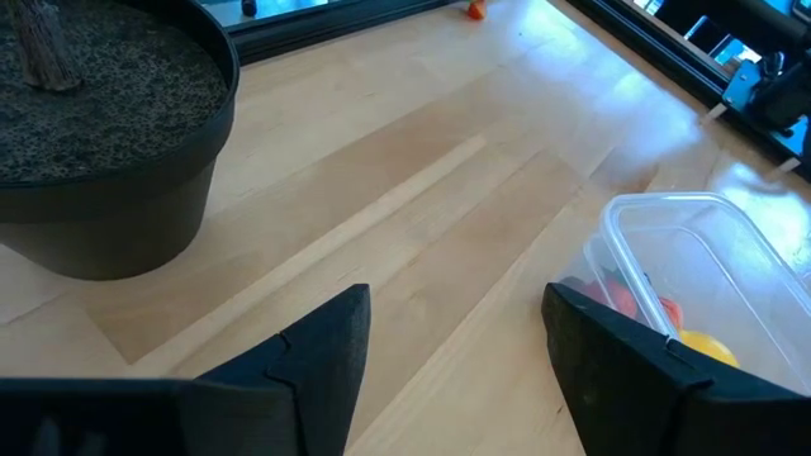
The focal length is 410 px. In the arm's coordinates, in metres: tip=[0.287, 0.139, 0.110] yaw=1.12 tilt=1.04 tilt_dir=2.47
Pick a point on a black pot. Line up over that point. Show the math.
Black pot: at (103, 226)
Where the gripper would land: (341, 413)
Gap right in the image ≈ -0.108 m
Gap up in the image ≈ 0.039 m
Image right, in the arm's axes = (cos(yaw), sin(yaw)) = (cos(1.12), sin(1.12)) = (0.436, 0.900)
Image up, in the arm's axes = (-sin(yaw), cos(yaw)) = (-0.900, 0.436)
Move = gap right × image right + gap up × image up = -0.108 × (0.436, 0.900) + 0.039 × (-0.900, 0.436) = (-0.082, -0.080) m
Target = tip + move = (0.287, 0.139) + (-0.082, -0.080) = (0.205, 0.059) m
Distance to move = √((-0.082)² + (-0.080)²) = 0.115 m
Already lined up (within 0.02 m)? 0.115 ≥ 0.02, so no
